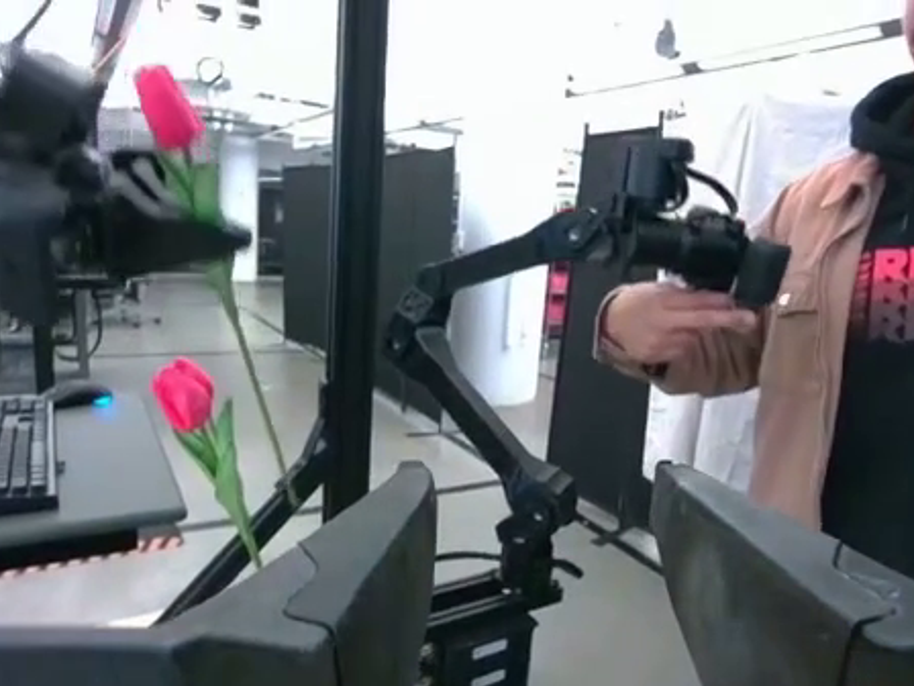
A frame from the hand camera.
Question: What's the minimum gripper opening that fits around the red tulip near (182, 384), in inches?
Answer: about 1.5 in

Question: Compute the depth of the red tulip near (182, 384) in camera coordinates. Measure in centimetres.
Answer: about 48.3 cm

